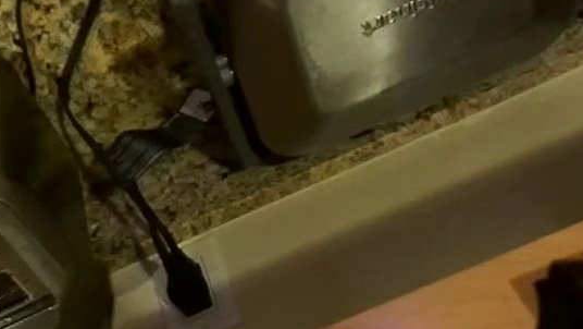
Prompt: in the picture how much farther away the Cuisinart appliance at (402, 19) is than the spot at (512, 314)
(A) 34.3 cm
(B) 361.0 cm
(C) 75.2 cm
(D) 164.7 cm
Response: A

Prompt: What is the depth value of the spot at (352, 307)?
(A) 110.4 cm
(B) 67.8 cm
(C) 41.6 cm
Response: B

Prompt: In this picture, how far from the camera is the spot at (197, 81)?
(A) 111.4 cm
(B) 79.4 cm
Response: B

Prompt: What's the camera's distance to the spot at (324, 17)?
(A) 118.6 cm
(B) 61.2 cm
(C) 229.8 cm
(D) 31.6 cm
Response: B

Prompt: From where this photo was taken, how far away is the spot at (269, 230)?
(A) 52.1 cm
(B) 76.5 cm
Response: B

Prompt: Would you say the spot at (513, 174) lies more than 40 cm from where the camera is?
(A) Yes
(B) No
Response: A

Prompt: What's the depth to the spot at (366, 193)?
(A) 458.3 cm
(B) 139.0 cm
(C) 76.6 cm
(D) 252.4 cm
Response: C

